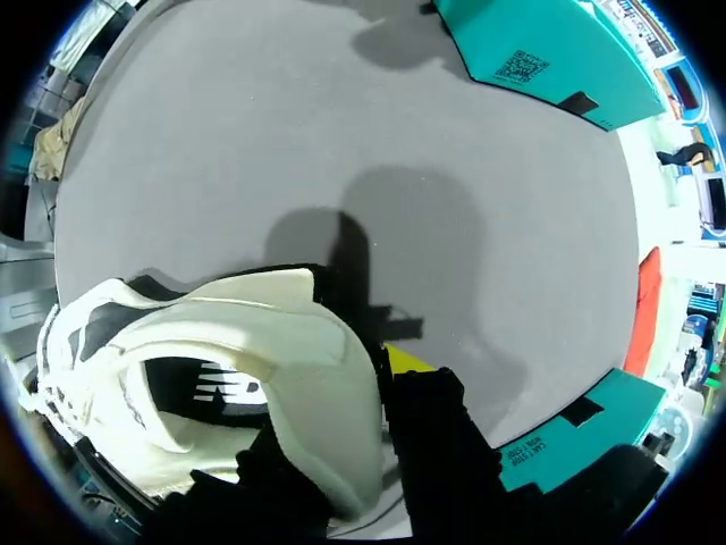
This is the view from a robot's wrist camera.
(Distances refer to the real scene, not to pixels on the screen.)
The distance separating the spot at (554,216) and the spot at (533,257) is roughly 0.051 m.
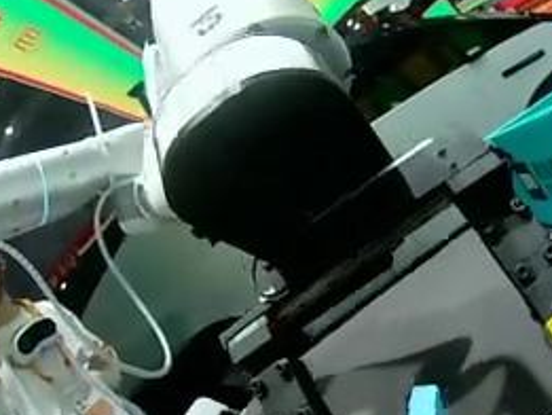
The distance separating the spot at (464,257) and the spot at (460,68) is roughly 2.079 m.
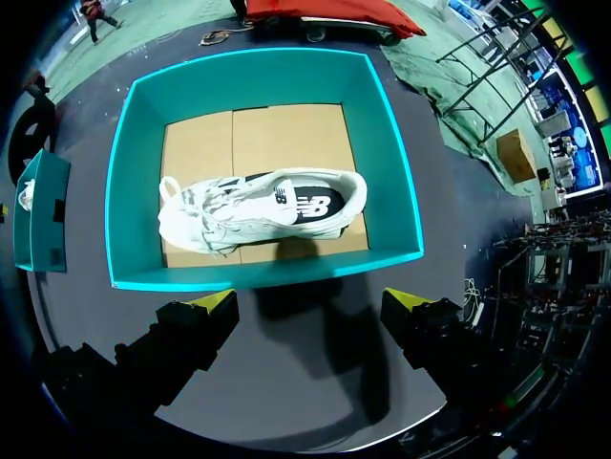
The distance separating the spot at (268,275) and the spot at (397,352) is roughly 0.342 m.
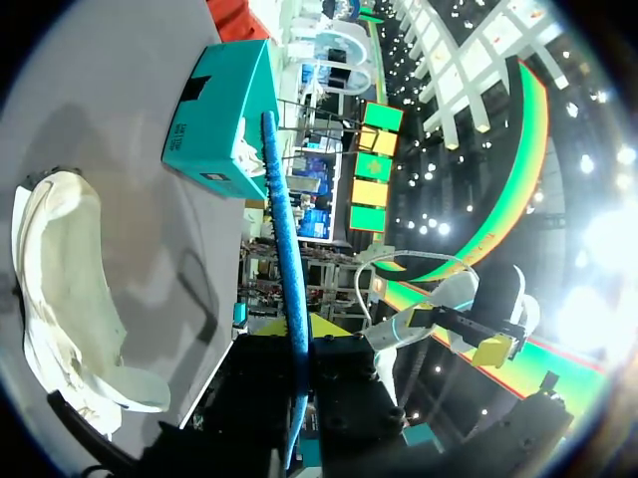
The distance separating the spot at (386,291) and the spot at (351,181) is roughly 3.722 m.
